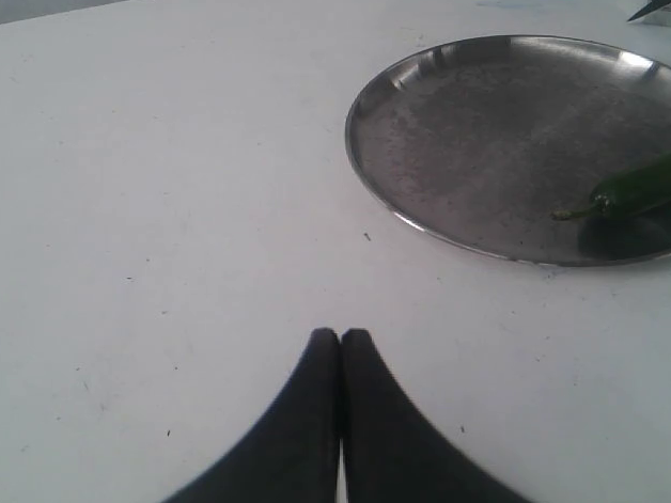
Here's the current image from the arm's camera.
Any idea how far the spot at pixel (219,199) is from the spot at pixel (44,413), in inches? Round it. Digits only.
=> 6
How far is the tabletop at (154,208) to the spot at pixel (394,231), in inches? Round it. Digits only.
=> 6
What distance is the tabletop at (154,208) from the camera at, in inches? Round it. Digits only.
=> 13
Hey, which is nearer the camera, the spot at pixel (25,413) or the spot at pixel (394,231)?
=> spot at pixel (25,413)
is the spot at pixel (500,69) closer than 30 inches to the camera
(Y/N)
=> Y
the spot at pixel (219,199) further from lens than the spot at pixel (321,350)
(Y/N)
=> Y
